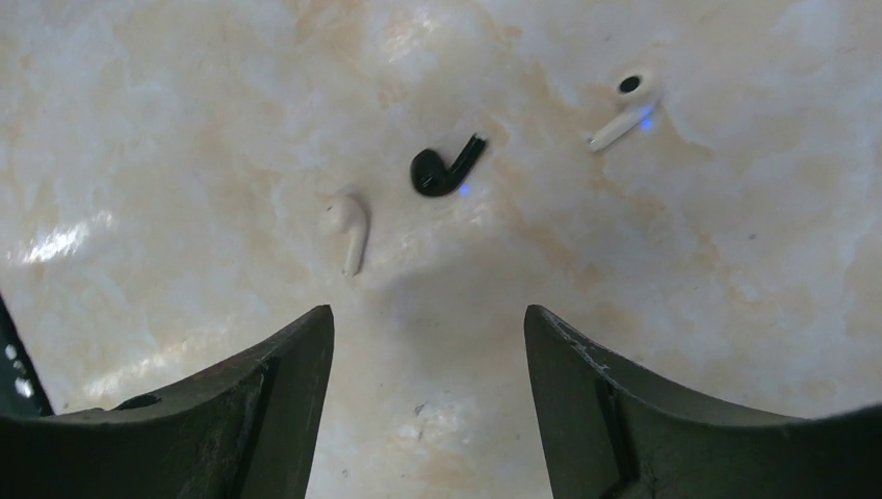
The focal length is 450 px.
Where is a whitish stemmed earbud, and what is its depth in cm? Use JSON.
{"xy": [349, 222], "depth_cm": 17.5}
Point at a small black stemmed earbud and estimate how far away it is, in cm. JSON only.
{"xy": [441, 169], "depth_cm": 16.5}
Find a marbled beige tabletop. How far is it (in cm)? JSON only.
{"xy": [157, 115], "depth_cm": 19.4}
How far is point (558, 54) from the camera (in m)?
0.161
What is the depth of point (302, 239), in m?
0.187
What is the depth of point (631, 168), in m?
0.160
